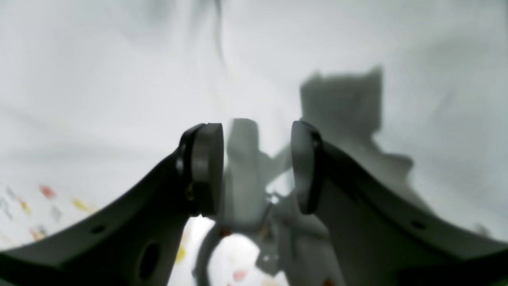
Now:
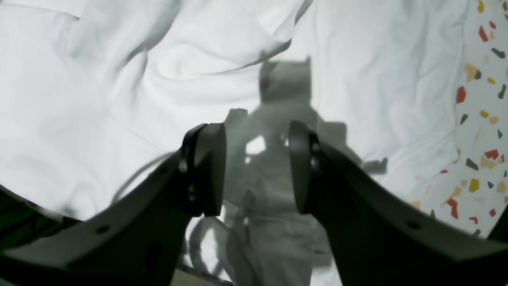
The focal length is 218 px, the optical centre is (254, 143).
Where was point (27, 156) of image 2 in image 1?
out of view
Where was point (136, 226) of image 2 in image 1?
on the gripper
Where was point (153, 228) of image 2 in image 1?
on the gripper
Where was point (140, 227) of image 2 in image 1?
on the gripper
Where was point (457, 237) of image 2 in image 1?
on the gripper
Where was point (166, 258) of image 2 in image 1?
on the gripper
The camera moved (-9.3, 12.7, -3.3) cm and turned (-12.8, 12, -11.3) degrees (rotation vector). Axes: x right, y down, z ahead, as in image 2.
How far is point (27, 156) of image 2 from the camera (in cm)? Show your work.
In image 1: out of view, so can't triangulate
Depth by eye: about 18.7 cm
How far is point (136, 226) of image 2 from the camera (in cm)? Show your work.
In image 1: it moves with the camera, so can't triangulate
Depth by eye: about 5.9 cm
